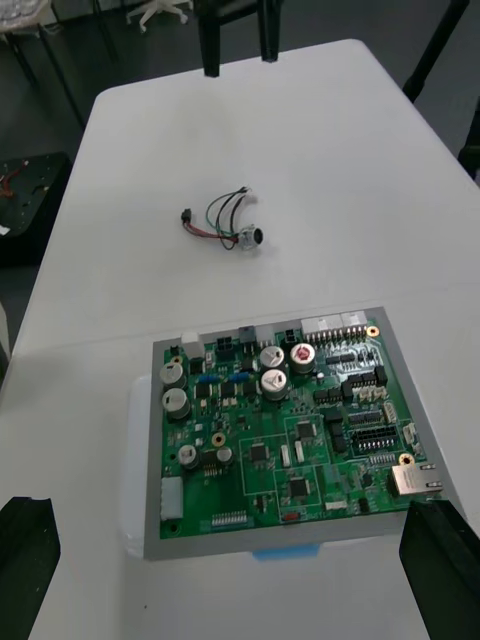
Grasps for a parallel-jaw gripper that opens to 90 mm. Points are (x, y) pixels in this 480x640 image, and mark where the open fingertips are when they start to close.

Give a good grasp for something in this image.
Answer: [[205, 434], [206, 482]]

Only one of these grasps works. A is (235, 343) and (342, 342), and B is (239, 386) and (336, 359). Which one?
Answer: B

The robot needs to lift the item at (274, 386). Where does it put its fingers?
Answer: [[248, 376], [330, 371]]

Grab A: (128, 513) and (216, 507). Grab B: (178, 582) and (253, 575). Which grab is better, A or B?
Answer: A

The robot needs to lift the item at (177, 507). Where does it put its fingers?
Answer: [[150, 499], [195, 499]]

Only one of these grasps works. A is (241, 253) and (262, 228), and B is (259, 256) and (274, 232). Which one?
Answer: A

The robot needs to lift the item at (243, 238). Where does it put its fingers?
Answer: [[229, 237], [275, 244]]

